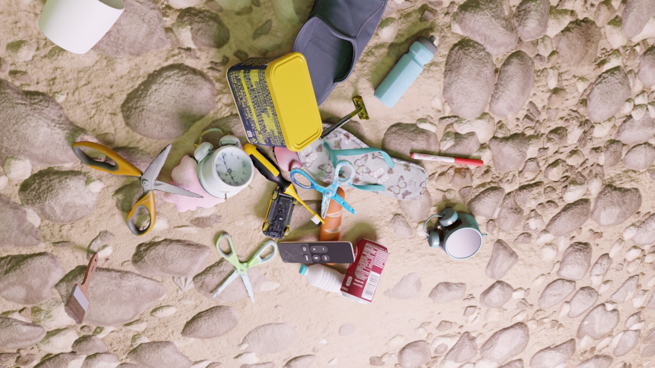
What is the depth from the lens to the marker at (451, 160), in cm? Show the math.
Edge pixels: (410, 155), (483, 163)
Actual span across the line of sight ~ 13.6 cm
Span in the image = sqrt((483 - 410)**2 + (163 - 155)**2) = 73 px
Focal length ~ 470 px
Depth = focal length * actual span / span in the image = 470 * 13.6 / 73 = 87.6 cm
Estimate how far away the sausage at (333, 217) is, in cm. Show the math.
Edge pixels: (339, 186), (334, 241)
Actual span across the line of sight ~ 10.0 cm
Span in the image = sqrt((339 - 334)**2 + (241 - 186)**2) = 55 px
Depth = focal length * actual span / span in the image = 470 * 10.0 / 55 = 85.5 cm
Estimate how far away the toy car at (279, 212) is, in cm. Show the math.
Edge pixels: (285, 193), (272, 238)
Actual span across the line of sight ~ 8.4 cm
Span in the image = sqrt((285 - 272)**2 + (238 - 193)**2) = 47 px
Depth = focal length * actual span / span in the image = 470 * 8.4 / 47 = 84.0 cm
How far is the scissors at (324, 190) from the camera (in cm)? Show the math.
Edge pixels: (290, 174), (354, 174)
Actual span across the line of sight ~ 10.9 cm
Span in the image = 354 - 290 = 64 px
Depth = focal length * actual span / span in the image = 470 * 10.9 / 64 = 80.0 cm
